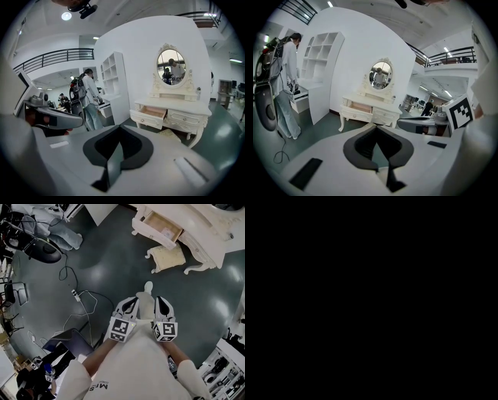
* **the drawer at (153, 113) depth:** 70.0 cm
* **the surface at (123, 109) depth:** 151.8 cm
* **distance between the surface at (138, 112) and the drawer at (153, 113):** 24.1 cm
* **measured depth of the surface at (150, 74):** 96.2 cm
